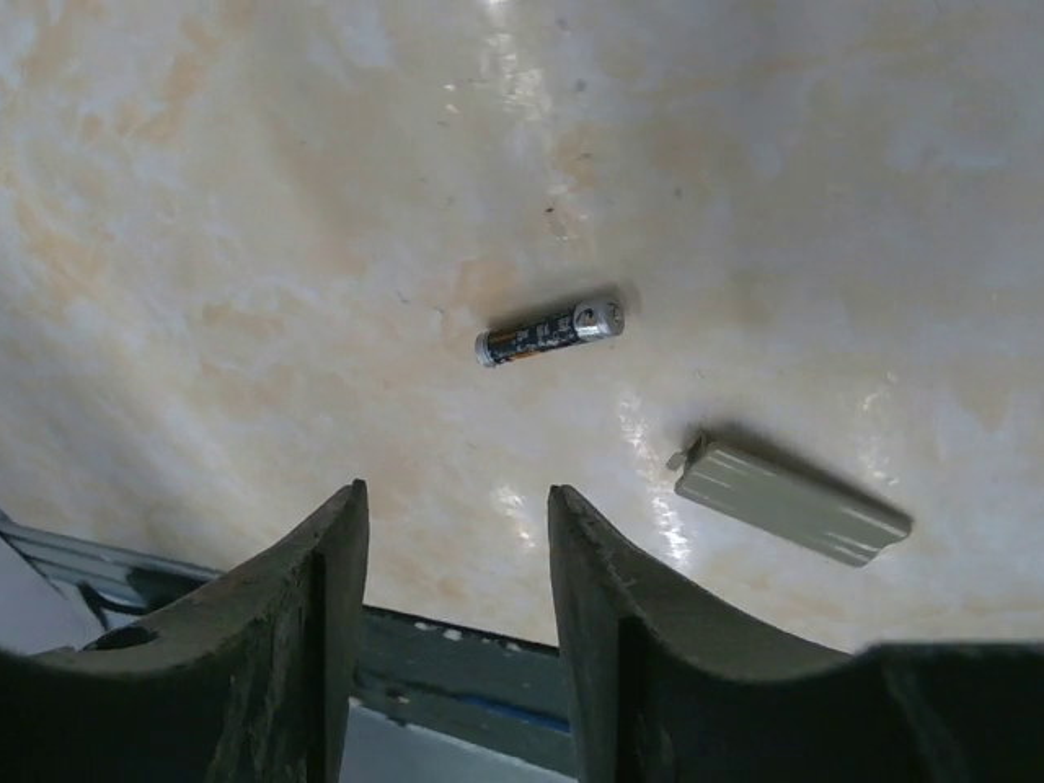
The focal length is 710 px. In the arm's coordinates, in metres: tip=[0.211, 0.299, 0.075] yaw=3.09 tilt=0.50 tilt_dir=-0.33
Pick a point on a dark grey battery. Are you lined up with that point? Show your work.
Dark grey battery: pixel (589, 322)
Spot straight below the gripper: (553, 357)
Offset right in the image ≈ 0.007 m
Offset up in the image ≈ 0.013 m
Image right, in the arm's axes = (cos(yaw), sin(yaw)) = (cos(3.09), sin(3.09)) = (-0.999, 0.052)
Image up, in the arm's axes = (-sin(yaw), cos(yaw)) = (-0.052, -0.999)
Move = offset right × image right + offset up × image up = 0.007 × (-0.999, 0.052) + 0.013 × (-0.052, -0.999) = (-0.008, -0.013) m
New position = tip + move = (0.211, 0.299) + (-0.008, -0.013) = (0.203, 0.286) m
Distance to move = √((-0.008)² + (-0.013)²) = 0.015 m
Lined up (within 0.02 m)? 0.015 < 0.02, so yes
